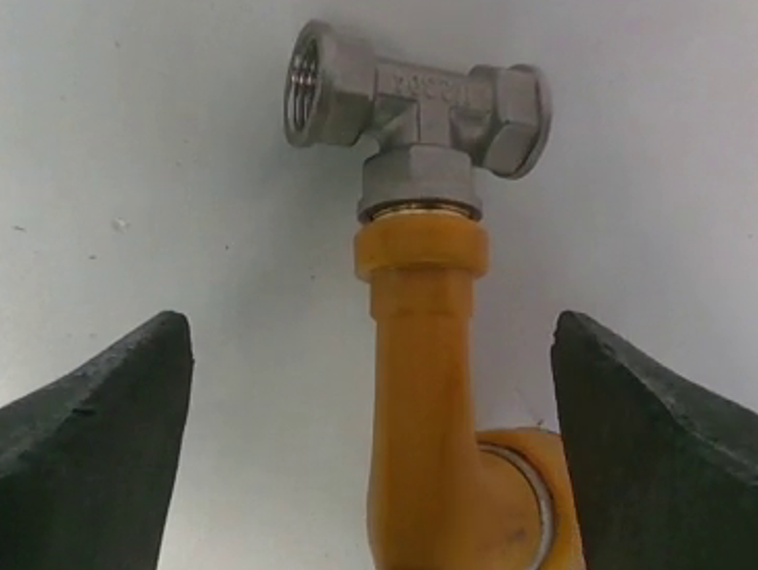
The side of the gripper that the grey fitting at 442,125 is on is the right.
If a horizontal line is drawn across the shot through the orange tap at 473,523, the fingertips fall above it.
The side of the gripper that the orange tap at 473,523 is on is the right.
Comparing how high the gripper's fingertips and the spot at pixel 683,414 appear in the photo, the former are higher.
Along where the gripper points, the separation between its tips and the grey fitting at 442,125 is 4.3 cm.
